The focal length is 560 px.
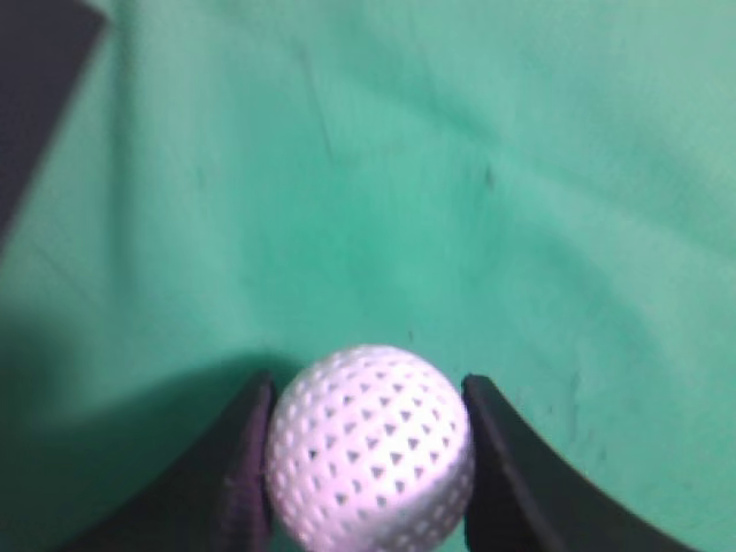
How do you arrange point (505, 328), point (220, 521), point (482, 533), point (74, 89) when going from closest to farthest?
point (220, 521) → point (482, 533) → point (74, 89) → point (505, 328)

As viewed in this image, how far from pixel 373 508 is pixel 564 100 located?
0.118 m

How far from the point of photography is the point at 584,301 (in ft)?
0.546

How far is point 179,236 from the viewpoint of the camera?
165 millimetres

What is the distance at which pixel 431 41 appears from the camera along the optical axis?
0.154 metres

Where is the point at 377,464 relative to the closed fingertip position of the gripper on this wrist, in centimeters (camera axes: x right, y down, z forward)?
(0.2, 0.8, -2.9)

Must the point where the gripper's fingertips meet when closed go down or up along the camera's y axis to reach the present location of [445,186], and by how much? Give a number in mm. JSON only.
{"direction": "up", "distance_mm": 45}

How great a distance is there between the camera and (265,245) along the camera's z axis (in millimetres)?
165

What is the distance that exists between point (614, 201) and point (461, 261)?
0.046 m

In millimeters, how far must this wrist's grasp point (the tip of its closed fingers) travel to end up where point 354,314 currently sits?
47

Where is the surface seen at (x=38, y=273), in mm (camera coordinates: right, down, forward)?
(-98, 5, 169)

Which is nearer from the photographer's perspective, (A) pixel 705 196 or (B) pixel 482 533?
(B) pixel 482 533

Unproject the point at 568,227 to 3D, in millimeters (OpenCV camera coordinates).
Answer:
(57, -8, 162)

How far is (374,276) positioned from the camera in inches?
6.52

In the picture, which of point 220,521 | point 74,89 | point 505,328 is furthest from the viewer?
point 505,328

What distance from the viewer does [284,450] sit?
0.095 meters

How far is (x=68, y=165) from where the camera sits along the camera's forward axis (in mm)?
160

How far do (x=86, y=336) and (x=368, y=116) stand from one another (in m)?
0.106

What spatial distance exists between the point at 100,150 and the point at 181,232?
3.2cm

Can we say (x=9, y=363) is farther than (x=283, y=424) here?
Yes

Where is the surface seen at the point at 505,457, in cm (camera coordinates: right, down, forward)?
(2.0, 3.0, 8.4)

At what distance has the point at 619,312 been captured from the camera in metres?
0.167

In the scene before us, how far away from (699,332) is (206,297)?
14.6 centimetres

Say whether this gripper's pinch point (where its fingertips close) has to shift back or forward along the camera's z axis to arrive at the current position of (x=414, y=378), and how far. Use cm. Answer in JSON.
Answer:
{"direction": "back", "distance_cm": 1.9}

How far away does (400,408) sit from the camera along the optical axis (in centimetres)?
9.6

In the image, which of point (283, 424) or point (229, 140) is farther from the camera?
point (229, 140)

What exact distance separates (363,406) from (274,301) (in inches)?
3.04
